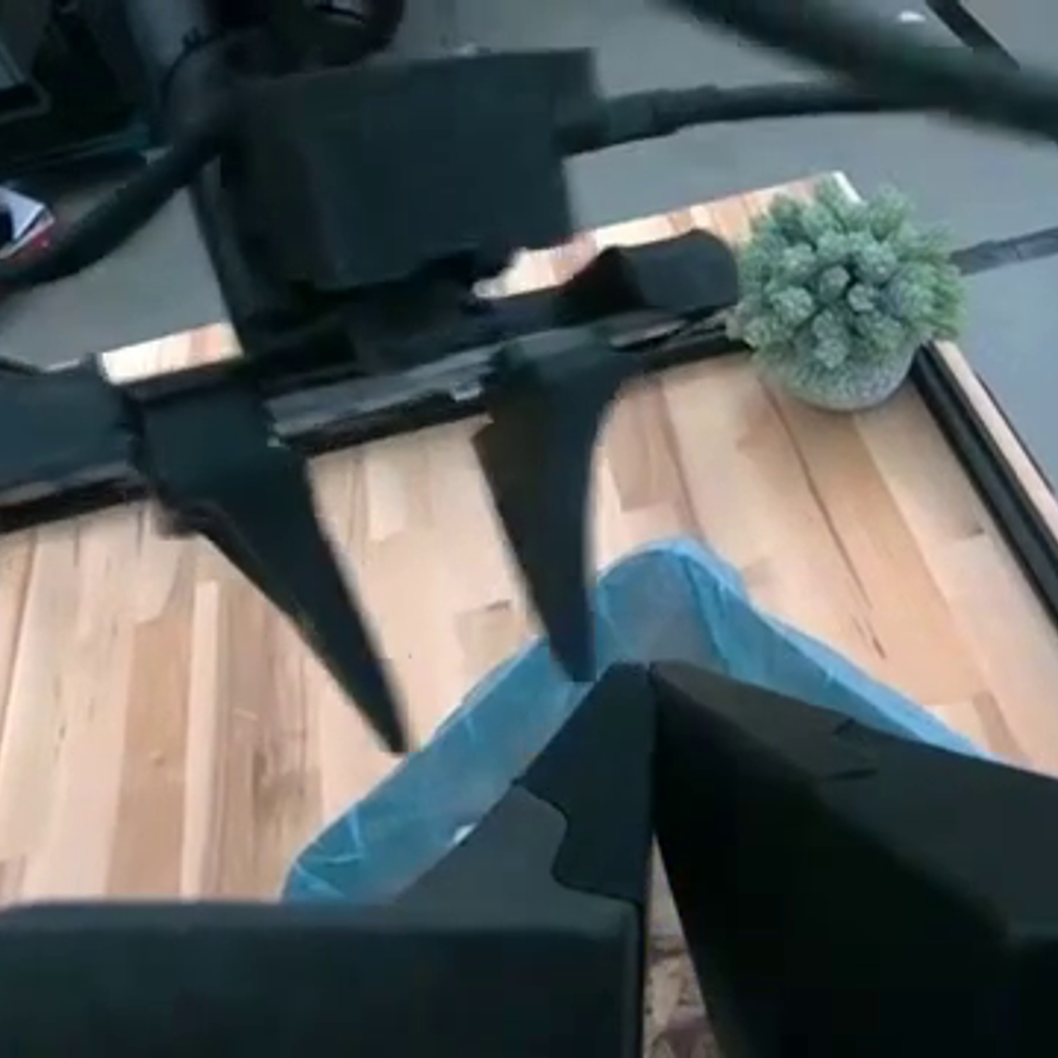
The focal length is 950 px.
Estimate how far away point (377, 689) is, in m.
0.22
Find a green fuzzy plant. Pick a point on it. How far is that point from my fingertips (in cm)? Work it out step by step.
Where the fingertips would meet: at (645, 696), depth ≈ 10.9 cm
Green fuzzy plant: at (853, 292), depth ≈ 59.1 cm
Forward = object depth − fingertip depth = 59.1 − 10.9 = 48.2 cm
Right of the fingertips ≈ 17.7 cm
Down from the fingertips ≈ -16.9 cm
Total distance = √(forward² + right² + down²) = √(48.2² + 17.7² + (-16.9)²) = 54.1 cm
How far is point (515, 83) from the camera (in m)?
0.17
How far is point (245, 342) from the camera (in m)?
0.21
